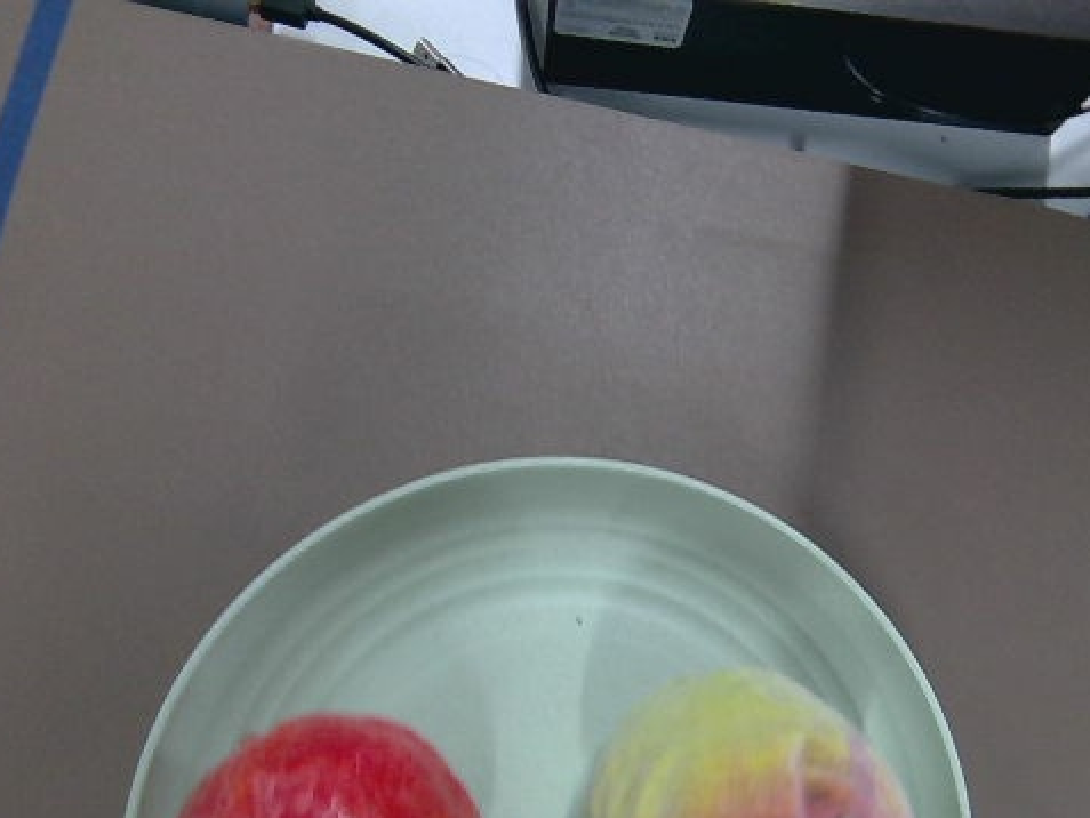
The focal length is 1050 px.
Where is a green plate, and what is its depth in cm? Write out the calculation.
Pixel: (497, 606)
Endpoints: (135, 778), (960, 778)
Span in pixels = 960 - 135 = 825 px
Physical span ≈ 22.4 cm
Depth = focal length × physical span / span in pixels = 1050 × 22.4 / 825 = 28.5 cm
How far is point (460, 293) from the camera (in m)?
0.327
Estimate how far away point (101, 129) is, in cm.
31.9
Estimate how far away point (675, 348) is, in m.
0.333
